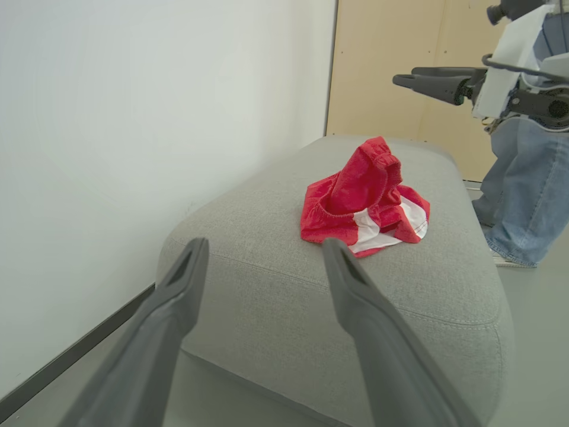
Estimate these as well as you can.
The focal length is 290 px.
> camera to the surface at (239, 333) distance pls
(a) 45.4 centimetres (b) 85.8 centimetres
(a)
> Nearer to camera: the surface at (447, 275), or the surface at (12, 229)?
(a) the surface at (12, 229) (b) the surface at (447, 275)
(b)
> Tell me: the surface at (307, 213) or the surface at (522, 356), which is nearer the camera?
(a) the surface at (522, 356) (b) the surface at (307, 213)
(b)
